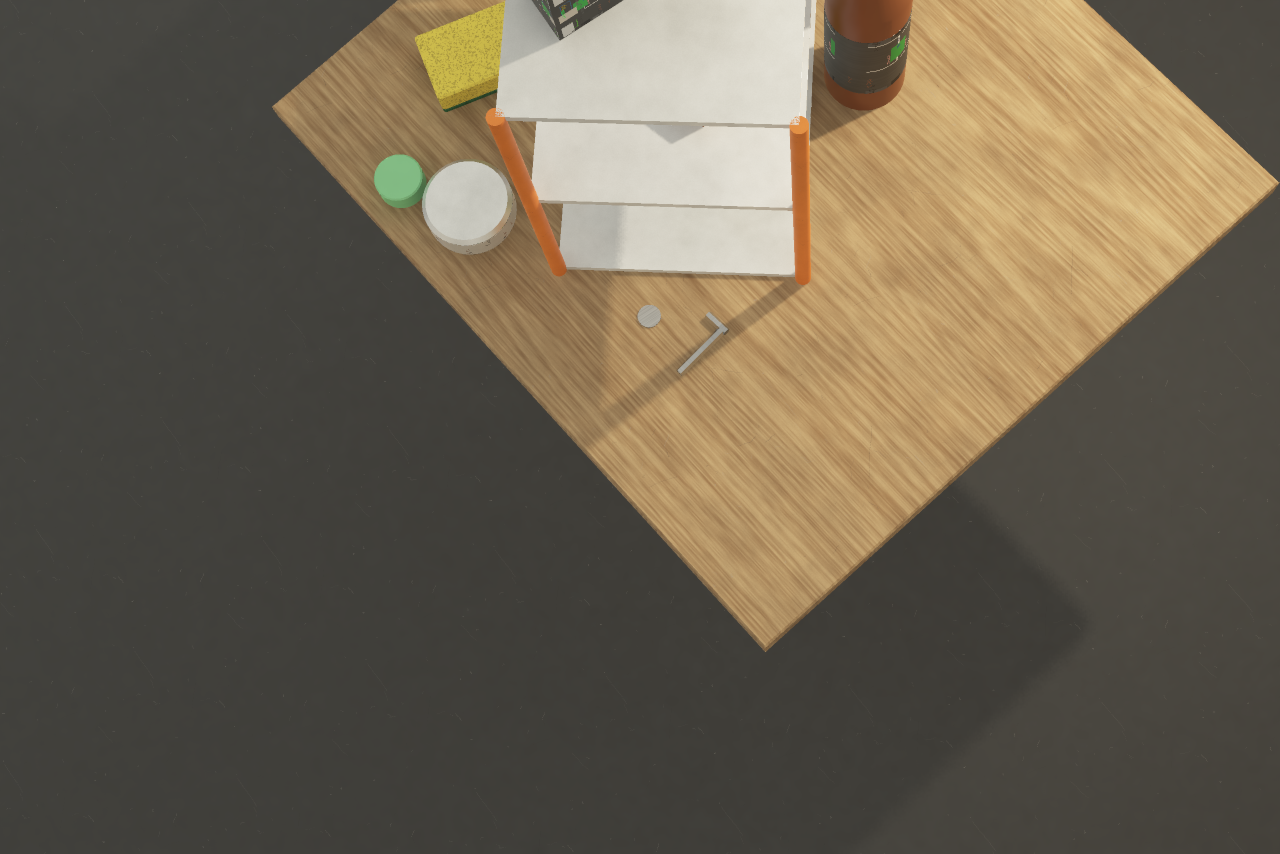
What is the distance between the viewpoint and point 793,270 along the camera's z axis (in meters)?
1.781

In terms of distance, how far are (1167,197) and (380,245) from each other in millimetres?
1188

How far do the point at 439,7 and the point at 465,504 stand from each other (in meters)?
0.822

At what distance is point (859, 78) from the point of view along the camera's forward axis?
174.7cm

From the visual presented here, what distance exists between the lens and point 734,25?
1.451m

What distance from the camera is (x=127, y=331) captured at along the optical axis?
8.610 ft

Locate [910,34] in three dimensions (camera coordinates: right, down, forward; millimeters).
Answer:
(255, -371, 1832)

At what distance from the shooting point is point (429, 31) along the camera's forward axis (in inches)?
72.45

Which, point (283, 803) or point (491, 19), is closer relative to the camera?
point (491, 19)

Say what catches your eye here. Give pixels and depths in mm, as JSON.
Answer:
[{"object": "sponge", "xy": [464, 57], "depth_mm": 1830}, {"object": "coin", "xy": [649, 316], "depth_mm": 1789}]

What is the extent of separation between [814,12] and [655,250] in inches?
10.92

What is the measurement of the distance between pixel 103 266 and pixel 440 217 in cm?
101.6

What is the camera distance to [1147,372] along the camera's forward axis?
2487mm

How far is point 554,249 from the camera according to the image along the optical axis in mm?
1738

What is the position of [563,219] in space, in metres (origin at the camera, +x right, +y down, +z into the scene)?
(-0.071, -0.194, 1.813)

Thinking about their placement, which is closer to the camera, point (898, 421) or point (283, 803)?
point (898, 421)

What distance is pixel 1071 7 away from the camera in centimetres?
182.4
